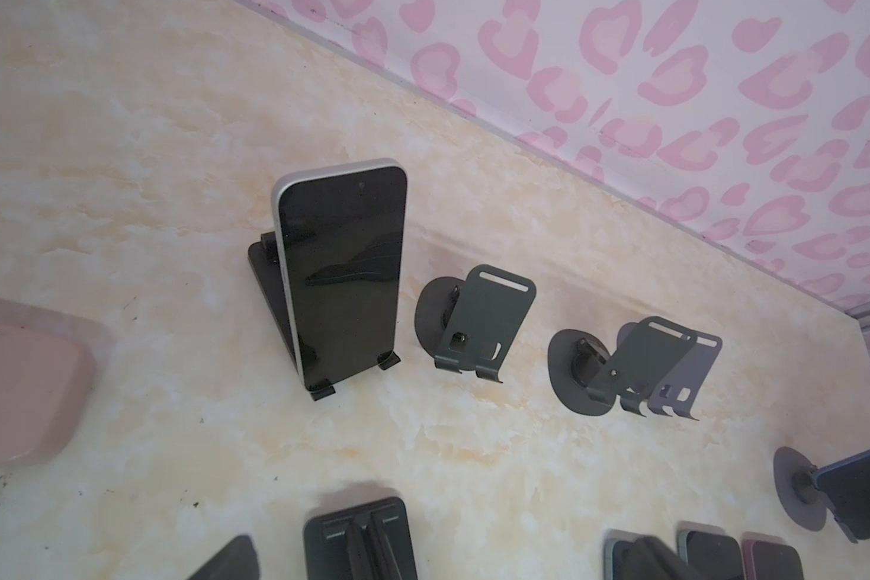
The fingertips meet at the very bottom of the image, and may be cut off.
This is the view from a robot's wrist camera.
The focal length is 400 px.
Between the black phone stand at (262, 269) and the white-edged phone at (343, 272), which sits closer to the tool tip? the white-edged phone
